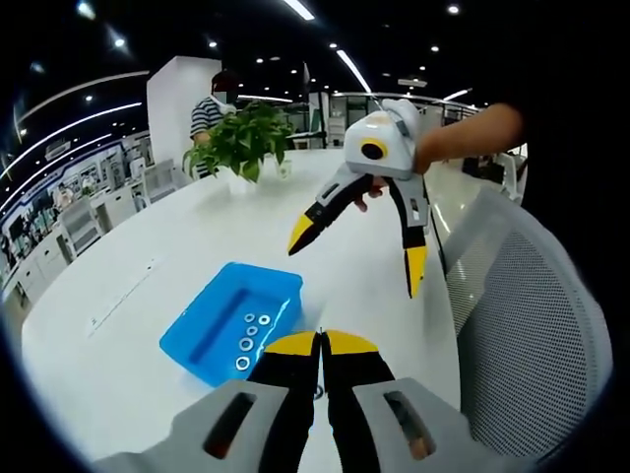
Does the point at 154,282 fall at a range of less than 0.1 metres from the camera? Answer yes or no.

No.

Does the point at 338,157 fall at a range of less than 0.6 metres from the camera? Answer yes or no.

No.

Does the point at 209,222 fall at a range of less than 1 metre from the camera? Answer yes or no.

Yes.

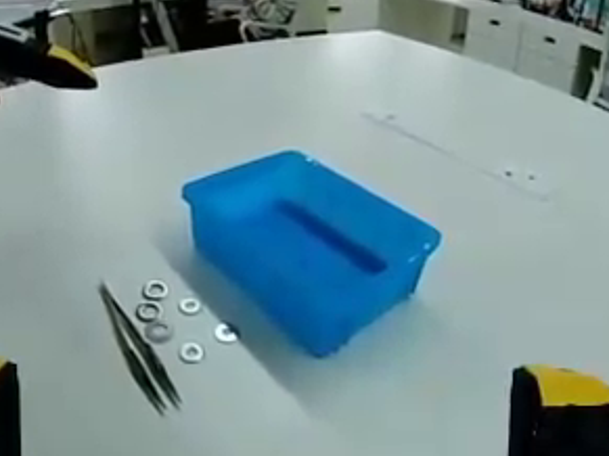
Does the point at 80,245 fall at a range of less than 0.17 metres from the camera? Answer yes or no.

No.

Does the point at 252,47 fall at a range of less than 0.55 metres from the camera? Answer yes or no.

No.

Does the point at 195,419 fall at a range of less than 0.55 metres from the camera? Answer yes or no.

Yes.

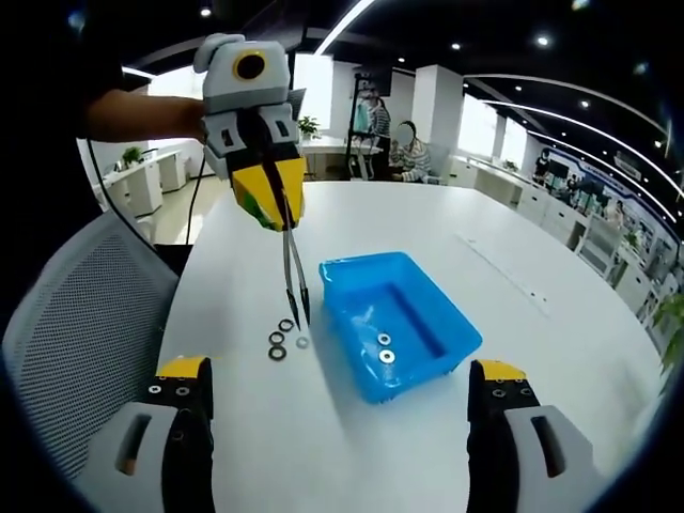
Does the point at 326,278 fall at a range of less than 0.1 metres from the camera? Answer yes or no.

No.

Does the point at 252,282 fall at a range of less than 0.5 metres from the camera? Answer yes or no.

Yes.

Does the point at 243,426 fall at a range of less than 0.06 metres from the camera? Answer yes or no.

No.

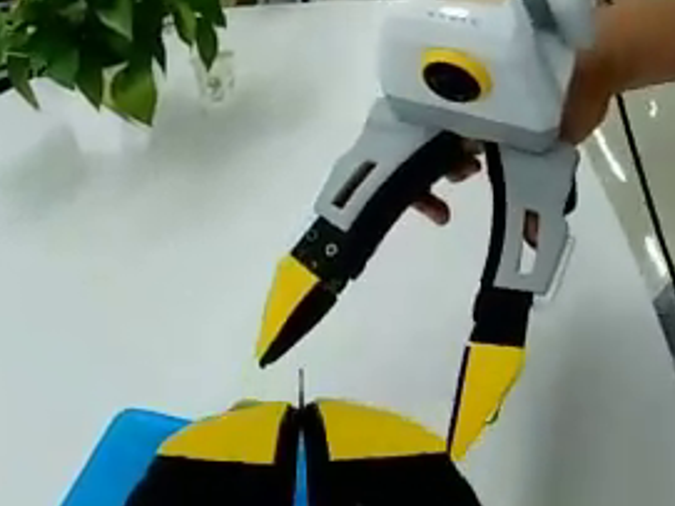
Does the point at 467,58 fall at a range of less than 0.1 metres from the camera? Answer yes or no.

No.

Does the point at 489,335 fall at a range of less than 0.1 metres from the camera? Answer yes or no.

No.

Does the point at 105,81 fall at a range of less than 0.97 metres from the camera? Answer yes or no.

Yes.

